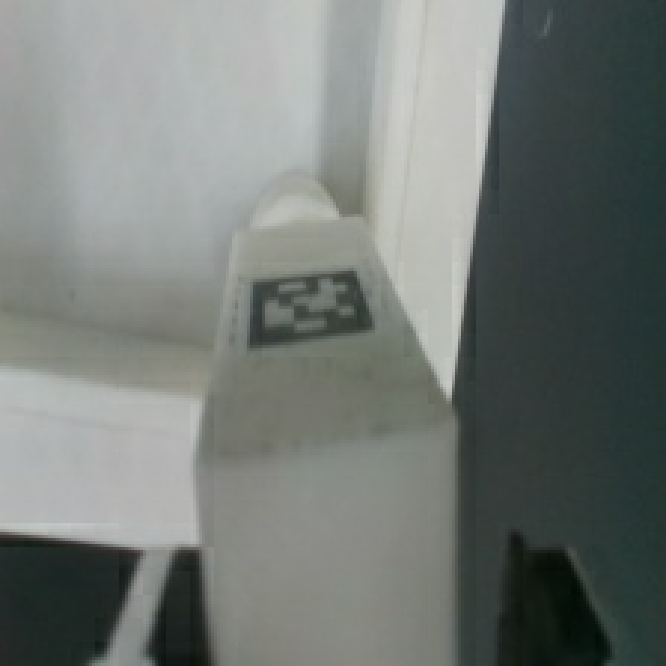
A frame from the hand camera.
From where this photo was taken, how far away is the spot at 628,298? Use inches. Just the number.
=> 6.7
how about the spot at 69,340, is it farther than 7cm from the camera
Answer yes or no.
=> Yes.
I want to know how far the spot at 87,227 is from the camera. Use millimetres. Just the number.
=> 140
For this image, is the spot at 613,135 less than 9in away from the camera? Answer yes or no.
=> Yes.
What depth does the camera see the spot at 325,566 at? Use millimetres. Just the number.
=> 59
